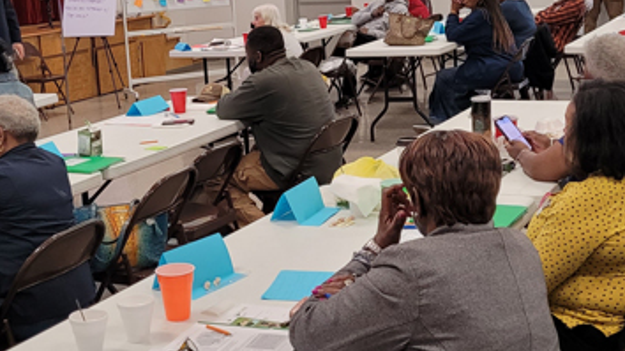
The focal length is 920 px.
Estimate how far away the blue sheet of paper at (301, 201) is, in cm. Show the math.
Edge pixels: (271, 220), (318, 184)
True size across the view ≈ 18.2 cm
Size in the image = √((318 - 271)² + (220 - 184)²) = 59 px
Distance from the camera = focal length × true size / size in the image = 920 × 18.2 / 59 = 283.8 cm
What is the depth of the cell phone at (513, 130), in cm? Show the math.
Edge pixels: (505, 115), (530, 150)
True size across the view ≈ 15.9 cm
Size in the image = √((530 - 505)² + (150 - 115)²) = 43 px
Distance from the camera = focal length × true size / size in the image = 920 × 15.9 / 43 = 340.2 cm
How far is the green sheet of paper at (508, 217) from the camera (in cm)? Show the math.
Edge pixels: (494, 212), (526, 212)
True size across the view ≈ 9.5 cm
Size in the image = 526 - 494 = 32 px
Distance from the camera = focal length × true size / size in the image = 920 × 9.5 / 32 = 273.1 cm
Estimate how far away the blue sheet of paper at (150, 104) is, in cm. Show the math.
Edge pixels: (125, 114), (168, 102)
True size across the view ≈ 24.2 cm
Size in the image = √((168 - 125)² + (114 - 102)²) = 45 px
Distance from the camera = focal length × true size / size in the image = 920 × 24.2 / 45 = 494.8 cm
